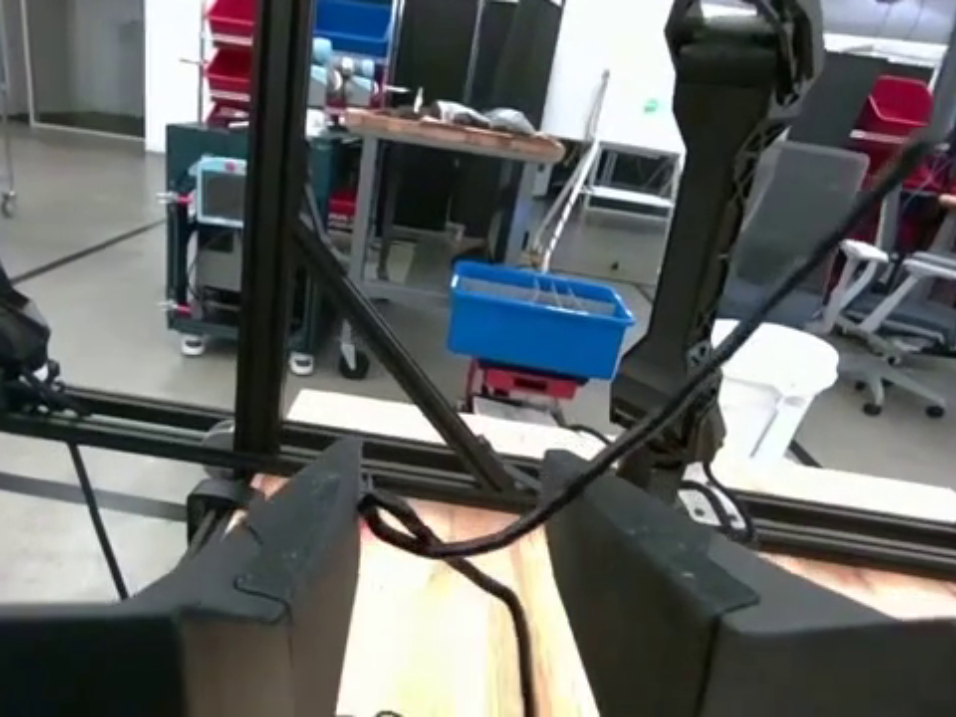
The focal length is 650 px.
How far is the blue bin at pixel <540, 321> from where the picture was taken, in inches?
75.9

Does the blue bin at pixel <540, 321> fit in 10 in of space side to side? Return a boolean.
false

